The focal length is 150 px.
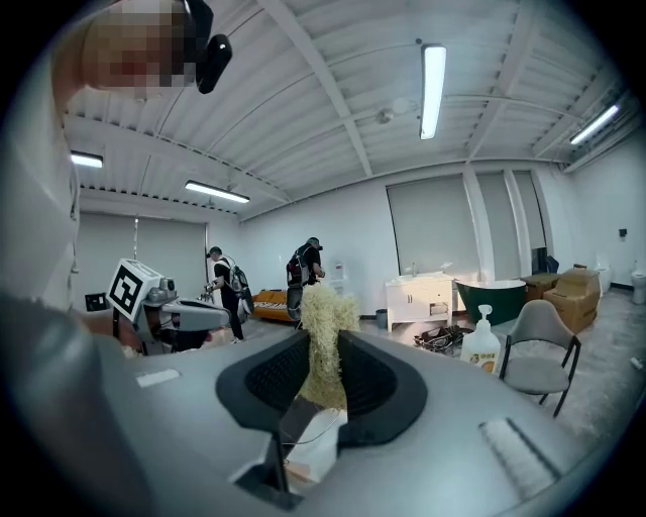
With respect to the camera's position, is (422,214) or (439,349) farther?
(422,214)

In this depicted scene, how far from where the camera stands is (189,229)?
9.592ft

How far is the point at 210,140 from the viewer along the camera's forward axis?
52.72 inches

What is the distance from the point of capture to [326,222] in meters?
3.081

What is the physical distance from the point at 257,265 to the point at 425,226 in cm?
394.2

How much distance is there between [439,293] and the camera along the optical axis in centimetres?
185.6

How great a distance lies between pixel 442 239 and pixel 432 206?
61.8cm

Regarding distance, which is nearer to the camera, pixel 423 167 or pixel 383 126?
pixel 383 126

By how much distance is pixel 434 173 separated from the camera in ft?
7.261

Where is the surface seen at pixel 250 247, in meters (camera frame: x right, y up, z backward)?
(-2.084, 0.221, -3.964)

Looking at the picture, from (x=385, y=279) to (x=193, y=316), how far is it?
2.829 meters

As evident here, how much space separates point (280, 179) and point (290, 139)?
41.01 inches

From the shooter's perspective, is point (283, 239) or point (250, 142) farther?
point (283, 239)

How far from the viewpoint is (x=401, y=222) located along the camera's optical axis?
2.577 metres

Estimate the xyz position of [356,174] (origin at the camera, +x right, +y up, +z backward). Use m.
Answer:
(0.568, 1.515, -2.603)

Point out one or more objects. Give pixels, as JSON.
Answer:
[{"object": "sponge", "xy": [325, 308]}]

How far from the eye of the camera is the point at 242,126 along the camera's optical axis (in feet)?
4.267

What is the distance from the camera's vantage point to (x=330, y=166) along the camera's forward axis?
242.1 centimetres
